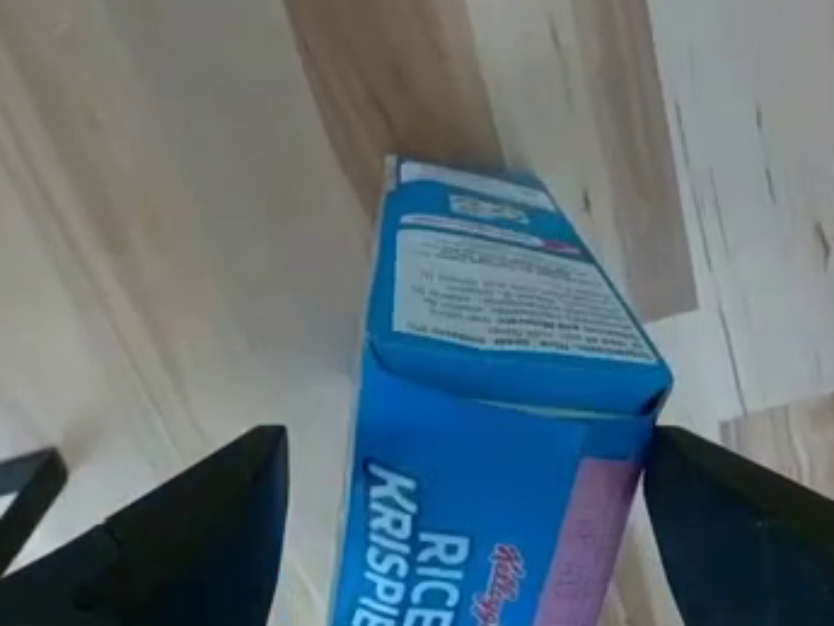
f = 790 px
Q: What's the spacing between the jaw tips and the blue cereal box at pixel (x=516, y=373)?
A: Roughly 1.7 cm.
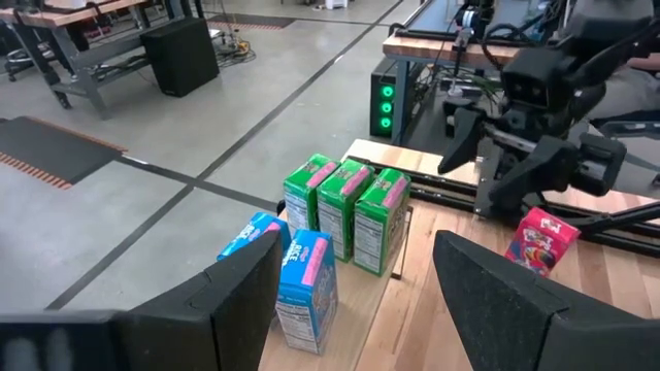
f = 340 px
Q: What's the spacing between the jaw tips and the green cereal box at pixel (x=382, y=204)?
A: Roughly 26.5 cm.
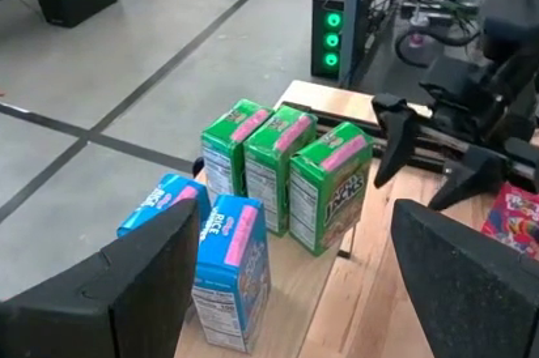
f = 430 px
Q: What's the spacing between the jaw tips and the green cereal box at pixel (x=331, y=163)?
A: Roughly 26.7 cm.
